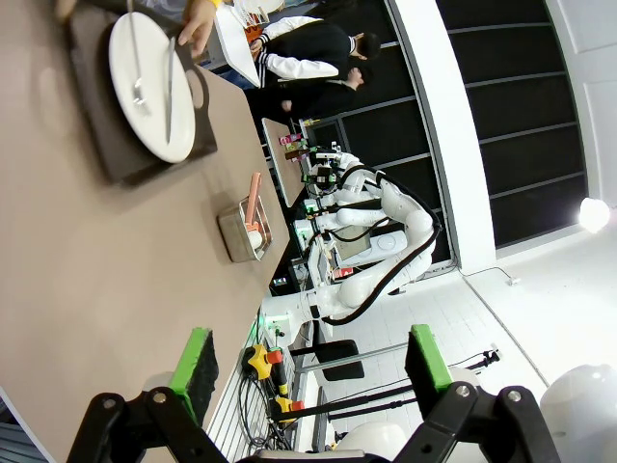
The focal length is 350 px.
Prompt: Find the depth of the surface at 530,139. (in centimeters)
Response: 415.3 centimeters

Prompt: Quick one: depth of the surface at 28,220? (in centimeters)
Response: 23.3 centimeters

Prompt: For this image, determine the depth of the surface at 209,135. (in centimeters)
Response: 71.9 centimeters

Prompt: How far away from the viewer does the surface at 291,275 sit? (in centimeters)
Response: 322.1 centimeters

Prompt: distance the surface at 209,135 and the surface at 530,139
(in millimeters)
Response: 4961 millimeters

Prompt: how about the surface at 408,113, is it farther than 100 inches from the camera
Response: Yes

